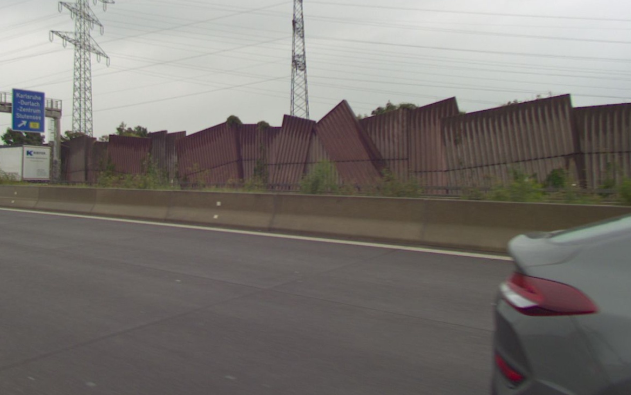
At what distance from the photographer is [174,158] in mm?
44530

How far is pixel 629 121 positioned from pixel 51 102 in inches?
1941

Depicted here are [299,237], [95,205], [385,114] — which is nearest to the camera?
[299,237]

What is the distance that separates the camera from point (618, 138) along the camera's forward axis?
91.6 ft

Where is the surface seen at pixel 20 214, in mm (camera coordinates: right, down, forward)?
(-9475, 585, 16280)

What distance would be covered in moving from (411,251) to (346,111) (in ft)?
86.9

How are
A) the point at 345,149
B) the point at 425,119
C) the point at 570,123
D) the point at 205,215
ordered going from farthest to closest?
the point at 345,149
the point at 425,119
the point at 570,123
the point at 205,215

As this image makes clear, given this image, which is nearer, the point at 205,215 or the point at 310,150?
the point at 205,215

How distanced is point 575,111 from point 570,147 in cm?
177

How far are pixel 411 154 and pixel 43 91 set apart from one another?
1519 inches

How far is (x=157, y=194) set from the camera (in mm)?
14445

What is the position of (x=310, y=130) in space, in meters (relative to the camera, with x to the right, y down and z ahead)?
(-0.39, -4.43, 36.77)

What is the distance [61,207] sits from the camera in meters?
17.0

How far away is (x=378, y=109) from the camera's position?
4014 cm

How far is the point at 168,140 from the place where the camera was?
1767 inches

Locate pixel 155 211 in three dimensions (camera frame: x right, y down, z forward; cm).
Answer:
(-440, 37, 1439)

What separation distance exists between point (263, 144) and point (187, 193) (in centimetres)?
2559

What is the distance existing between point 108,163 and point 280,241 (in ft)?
144

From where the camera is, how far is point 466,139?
3136 centimetres

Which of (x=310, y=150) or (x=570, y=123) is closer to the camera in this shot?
(x=570, y=123)

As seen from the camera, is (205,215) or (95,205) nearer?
(205,215)

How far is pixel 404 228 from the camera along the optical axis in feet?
34.4

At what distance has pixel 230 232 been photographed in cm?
1156
